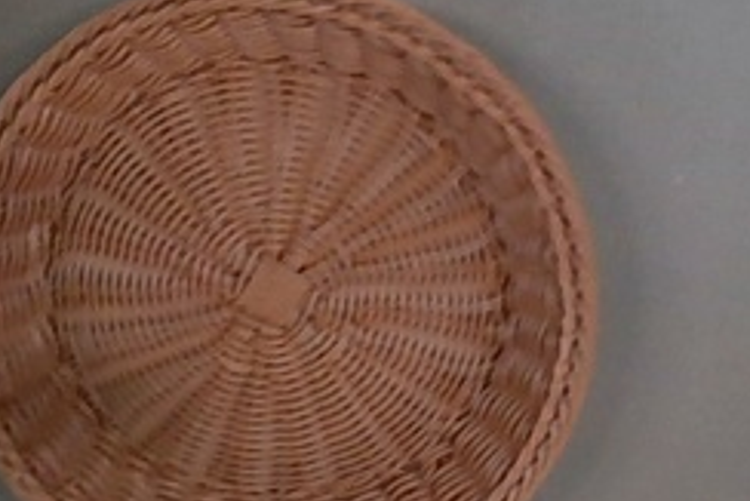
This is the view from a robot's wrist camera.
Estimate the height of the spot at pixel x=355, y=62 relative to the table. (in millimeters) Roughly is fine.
About 28 millimetres
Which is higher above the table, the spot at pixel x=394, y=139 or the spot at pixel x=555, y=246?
The spot at pixel x=555, y=246
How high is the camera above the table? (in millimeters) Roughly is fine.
About 564 millimetres
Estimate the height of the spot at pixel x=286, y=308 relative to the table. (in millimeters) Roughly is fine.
About 19 millimetres
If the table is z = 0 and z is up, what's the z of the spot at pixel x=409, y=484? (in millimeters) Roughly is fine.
About 24 millimetres
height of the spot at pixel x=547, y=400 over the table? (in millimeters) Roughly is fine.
About 52 millimetres
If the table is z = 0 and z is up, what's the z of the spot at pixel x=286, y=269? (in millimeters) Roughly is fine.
About 18 millimetres
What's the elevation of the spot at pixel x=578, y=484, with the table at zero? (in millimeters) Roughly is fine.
About 0 millimetres
